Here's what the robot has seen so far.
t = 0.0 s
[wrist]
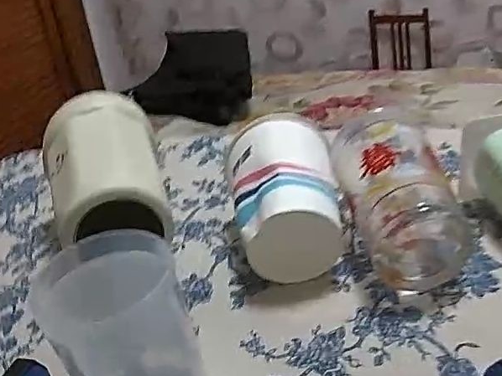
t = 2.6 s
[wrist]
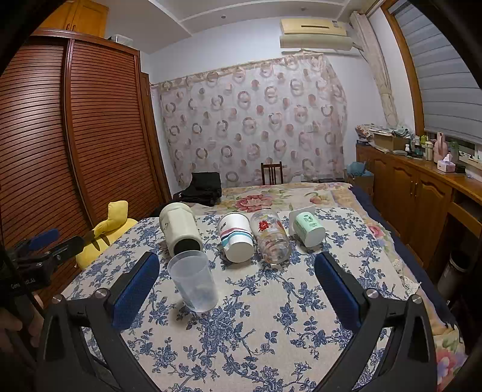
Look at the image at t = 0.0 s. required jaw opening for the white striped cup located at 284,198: 0.060 metres
